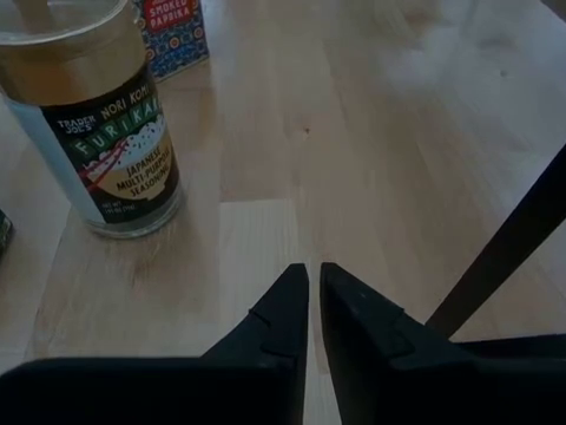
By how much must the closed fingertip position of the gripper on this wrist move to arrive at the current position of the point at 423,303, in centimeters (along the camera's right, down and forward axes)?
(6.2, 2.7, 8.4)

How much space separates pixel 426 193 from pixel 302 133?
0.091 meters

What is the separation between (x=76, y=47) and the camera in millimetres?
131

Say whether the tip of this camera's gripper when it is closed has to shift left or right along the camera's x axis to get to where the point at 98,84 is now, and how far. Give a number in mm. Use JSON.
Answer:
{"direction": "left", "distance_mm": 79}

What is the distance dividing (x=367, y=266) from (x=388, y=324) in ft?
0.456

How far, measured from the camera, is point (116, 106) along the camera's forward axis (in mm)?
156

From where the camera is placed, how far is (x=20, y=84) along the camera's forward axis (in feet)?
0.449

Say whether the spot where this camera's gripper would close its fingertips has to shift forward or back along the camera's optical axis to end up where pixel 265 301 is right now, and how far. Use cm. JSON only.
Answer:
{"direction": "back", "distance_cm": 3.0}

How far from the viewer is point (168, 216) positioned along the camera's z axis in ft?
0.707

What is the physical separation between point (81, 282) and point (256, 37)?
25.6 cm

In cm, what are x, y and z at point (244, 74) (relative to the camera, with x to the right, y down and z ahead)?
(-3.1, -11.0, 30.7)

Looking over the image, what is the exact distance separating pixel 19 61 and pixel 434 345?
15.2 centimetres

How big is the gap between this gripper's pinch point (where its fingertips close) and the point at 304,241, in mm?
104

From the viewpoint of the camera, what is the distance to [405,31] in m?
0.360

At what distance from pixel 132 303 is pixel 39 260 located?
0.060m

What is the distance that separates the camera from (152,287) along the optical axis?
0.193 meters

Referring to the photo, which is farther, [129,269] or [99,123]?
[129,269]

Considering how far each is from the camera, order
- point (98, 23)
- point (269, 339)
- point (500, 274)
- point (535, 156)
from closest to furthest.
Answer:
1. point (269, 339)
2. point (500, 274)
3. point (98, 23)
4. point (535, 156)

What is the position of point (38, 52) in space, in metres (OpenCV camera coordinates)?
(-0.083, -0.054, 0.127)

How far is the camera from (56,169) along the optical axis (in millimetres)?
174

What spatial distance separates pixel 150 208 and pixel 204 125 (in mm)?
90

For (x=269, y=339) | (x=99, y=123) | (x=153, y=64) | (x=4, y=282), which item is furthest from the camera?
(x=153, y=64)

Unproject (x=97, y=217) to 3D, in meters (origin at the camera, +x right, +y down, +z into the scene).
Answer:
(-0.097, 0.003, 0.197)

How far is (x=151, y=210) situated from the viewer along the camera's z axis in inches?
8.00

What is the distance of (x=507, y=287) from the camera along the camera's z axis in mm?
201

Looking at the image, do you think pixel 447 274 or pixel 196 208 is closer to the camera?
pixel 447 274
